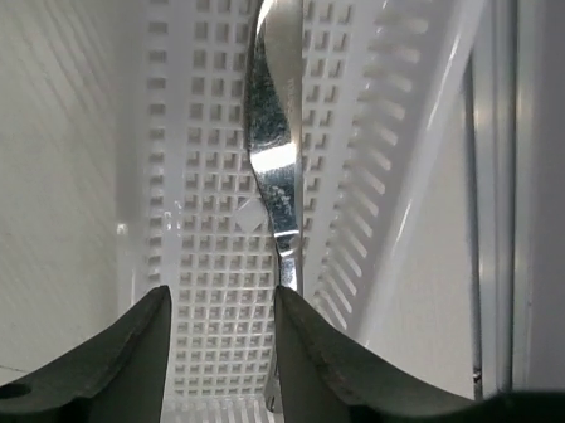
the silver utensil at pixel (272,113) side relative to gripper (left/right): right
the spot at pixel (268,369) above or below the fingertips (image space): below
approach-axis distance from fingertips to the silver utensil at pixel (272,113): 6.9 centimetres
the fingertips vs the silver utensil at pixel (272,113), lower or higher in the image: lower
